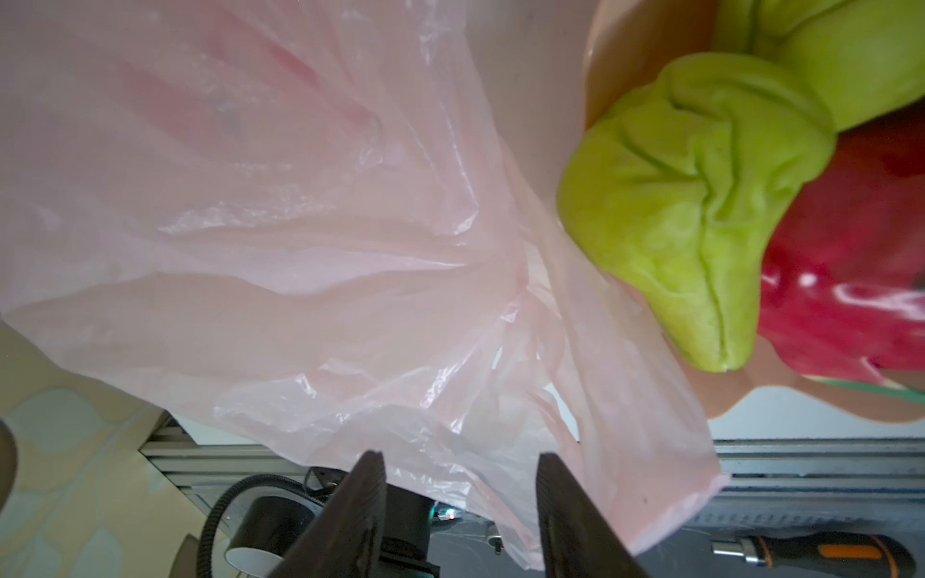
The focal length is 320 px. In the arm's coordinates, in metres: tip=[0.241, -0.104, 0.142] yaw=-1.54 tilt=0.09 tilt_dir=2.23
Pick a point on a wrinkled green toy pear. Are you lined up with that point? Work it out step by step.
Wrinkled green toy pear: pixel (685, 175)
Where the gripper would land: (473, 249)
Error right in the picture ≈ 0.059 m
Error up in the picture ≈ 0.072 m
Picture right, in the arm's axes = (cos(yaw), sin(yaw)) = (cos(-1.54), sin(-1.54)) = (0.031, -1.000)
Picture up, in the arm's axes = (-sin(yaw), cos(yaw)) = (1.000, 0.031)
Move = error right × picture right + error up × picture up = 0.059 × (0.031, -1.000) + 0.072 × (1.000, 0.031) = (0.074, -0.057) m
New position = tip + move = (0.241, -0.104) + (0.074, -0.057) = (0.315, -0.161) m
Distance to move = √(0.074² + (-0.057)²) = 0.093 m
Lined up (within 0.02 m)? 0.093 ≥ 0.02, so no
